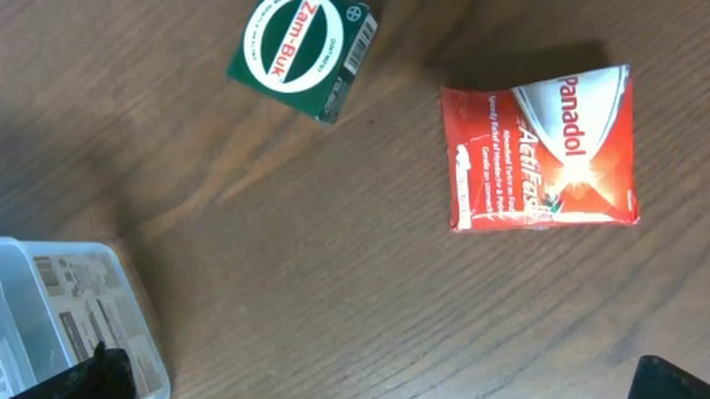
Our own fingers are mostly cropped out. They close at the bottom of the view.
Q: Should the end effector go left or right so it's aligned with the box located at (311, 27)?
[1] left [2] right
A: [1] left
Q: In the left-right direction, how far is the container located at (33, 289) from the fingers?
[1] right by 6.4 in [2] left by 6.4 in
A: [2] left by 6.4 in
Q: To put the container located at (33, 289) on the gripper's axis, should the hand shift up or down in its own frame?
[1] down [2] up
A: [1] down
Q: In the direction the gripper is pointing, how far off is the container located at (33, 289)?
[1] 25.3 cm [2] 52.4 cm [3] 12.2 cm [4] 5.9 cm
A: [3] 12.2 cm
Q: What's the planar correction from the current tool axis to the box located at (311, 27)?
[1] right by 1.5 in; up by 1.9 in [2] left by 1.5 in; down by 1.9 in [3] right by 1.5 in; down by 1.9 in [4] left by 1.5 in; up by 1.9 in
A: [4] left by 1.5 in; up by 1.9 in
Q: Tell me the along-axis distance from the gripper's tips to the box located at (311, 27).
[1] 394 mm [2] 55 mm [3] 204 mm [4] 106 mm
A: [3] 204 mm
